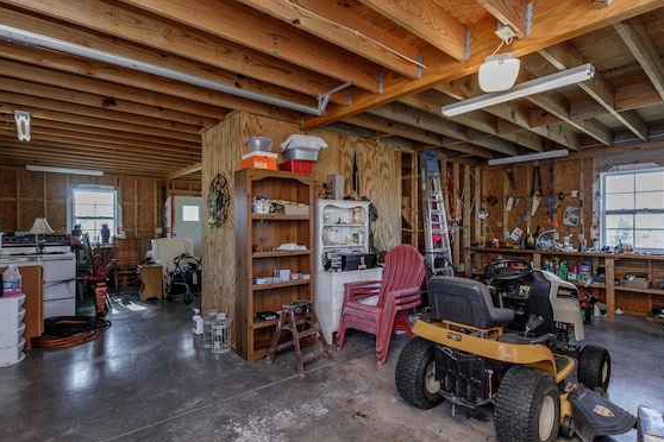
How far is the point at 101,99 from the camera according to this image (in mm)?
3994

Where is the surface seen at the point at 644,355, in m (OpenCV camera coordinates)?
(3.22, 1.39, 3.57)

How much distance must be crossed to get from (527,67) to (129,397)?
14.7 feet

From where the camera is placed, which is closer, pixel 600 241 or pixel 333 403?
pixel 333 403

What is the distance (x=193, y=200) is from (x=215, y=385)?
7.45m

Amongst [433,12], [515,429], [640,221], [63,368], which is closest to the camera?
[515,429]

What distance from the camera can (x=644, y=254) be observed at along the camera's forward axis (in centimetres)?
484

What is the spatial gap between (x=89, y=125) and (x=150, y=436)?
4126mm

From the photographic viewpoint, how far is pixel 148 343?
4.14 m

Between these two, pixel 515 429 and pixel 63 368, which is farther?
pixel 63 368

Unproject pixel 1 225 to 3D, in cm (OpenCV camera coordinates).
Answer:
(-696, 10, 766)

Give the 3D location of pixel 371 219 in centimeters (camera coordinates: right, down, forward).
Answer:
(59, -2, 525)

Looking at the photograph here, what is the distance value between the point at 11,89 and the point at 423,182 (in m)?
5.28

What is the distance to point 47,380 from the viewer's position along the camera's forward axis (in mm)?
3134

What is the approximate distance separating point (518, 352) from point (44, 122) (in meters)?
5.92

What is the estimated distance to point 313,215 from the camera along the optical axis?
4.27m

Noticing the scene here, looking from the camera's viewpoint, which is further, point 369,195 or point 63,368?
point 369,195

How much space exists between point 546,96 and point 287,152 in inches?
112

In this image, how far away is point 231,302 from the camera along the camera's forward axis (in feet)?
13.4

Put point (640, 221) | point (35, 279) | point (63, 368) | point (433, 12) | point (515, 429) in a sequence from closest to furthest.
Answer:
point (515, 429), point (433, 12), point (63, 368), point (35, 279), point (640, 221)

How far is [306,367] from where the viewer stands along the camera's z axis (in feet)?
11.1

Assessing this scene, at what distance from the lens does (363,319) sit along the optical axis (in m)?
3.70

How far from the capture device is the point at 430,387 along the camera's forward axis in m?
2.65
